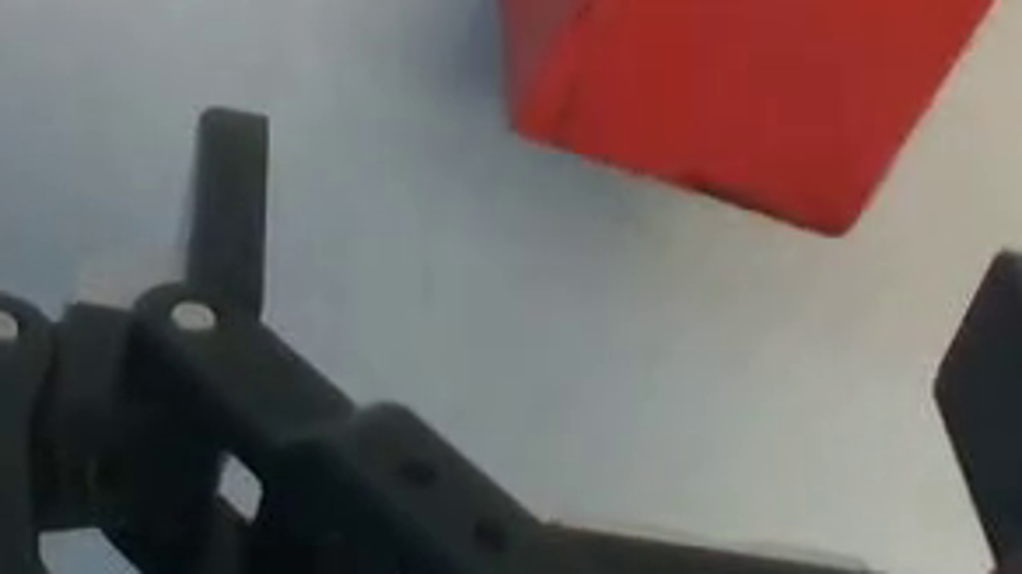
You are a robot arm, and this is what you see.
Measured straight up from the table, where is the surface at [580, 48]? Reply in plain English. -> Measured up from the table, the surface at [580, 48] is at 5.1 centimetres.
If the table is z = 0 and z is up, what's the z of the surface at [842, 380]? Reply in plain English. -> The surface at [842, 380] is 0.0 centimetres above the table.
